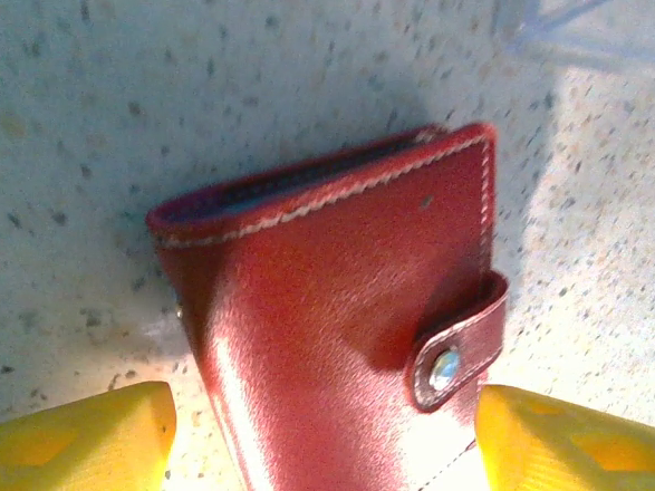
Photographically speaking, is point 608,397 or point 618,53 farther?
point 608,397

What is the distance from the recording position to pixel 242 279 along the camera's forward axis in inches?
2.86

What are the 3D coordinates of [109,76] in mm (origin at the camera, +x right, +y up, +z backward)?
(-37, 29, -72)

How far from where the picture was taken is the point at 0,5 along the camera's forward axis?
0.063 m

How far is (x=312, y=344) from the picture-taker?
0.085 metres

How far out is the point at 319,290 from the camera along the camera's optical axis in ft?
0.266

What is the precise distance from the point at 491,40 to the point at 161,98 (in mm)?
80

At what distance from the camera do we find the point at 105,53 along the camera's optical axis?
0.232 ft

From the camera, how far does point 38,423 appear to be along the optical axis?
70 mm

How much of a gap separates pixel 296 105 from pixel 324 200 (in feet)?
0.084

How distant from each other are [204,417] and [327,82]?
0.273 feet

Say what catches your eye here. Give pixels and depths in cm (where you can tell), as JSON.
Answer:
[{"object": "speckled table", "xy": [73, 114], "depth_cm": 7.1}, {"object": "card holder", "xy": [340, 305], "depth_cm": 8.5}, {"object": "clear tray", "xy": [585, 25]}]

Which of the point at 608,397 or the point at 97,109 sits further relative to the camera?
the point at 608,397

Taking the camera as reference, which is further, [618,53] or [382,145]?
[618,53]

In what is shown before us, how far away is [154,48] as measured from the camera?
0.243 feet

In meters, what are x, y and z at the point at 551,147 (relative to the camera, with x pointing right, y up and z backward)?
(0.068, 0.029, -0.132)

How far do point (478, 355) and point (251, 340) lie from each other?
63mm

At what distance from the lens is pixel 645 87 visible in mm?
144
